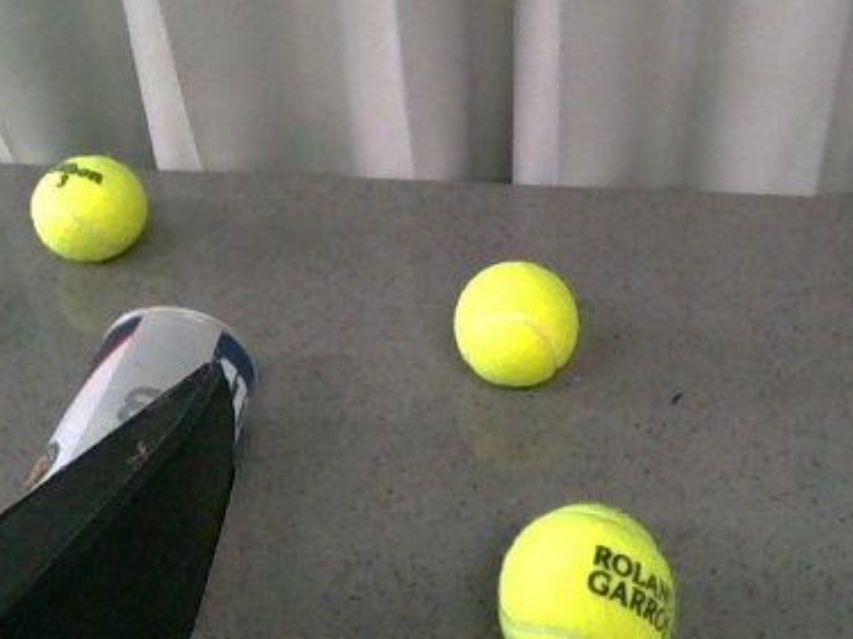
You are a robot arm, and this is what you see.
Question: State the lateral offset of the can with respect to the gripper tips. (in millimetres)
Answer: left by 178

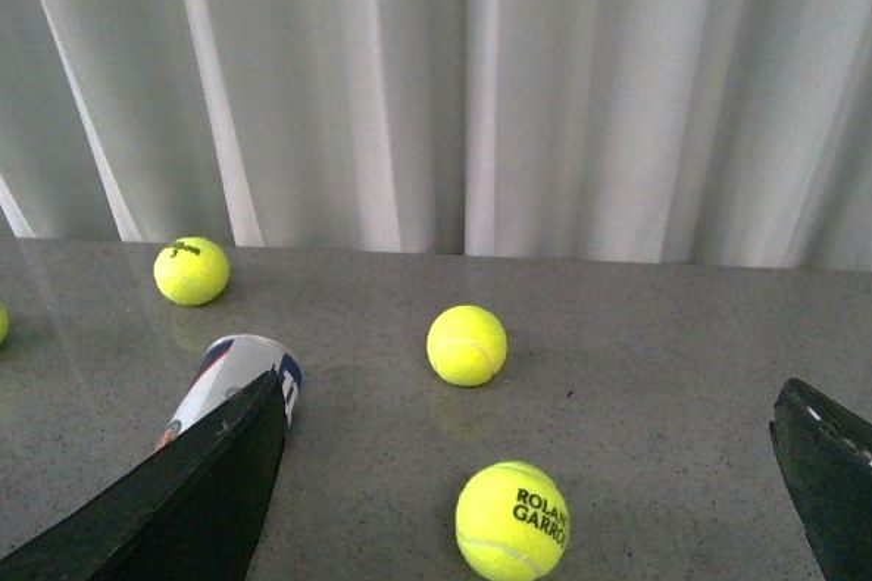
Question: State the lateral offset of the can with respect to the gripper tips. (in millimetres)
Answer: left by 175

